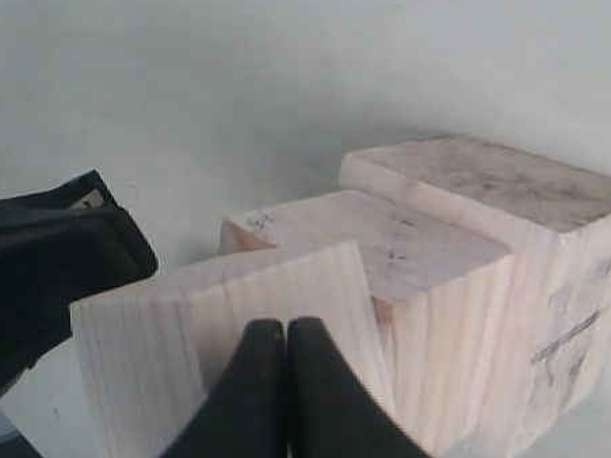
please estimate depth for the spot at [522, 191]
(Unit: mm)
It's about 218 mm away.
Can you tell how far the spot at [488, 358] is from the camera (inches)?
The camera is 8.0 in from the spot at [488, 358].
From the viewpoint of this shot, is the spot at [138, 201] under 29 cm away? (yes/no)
no
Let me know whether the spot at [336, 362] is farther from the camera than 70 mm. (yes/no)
yes
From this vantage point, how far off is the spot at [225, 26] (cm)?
It's 37.5 cm away.
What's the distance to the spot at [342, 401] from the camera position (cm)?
Close to 8.9 cm.
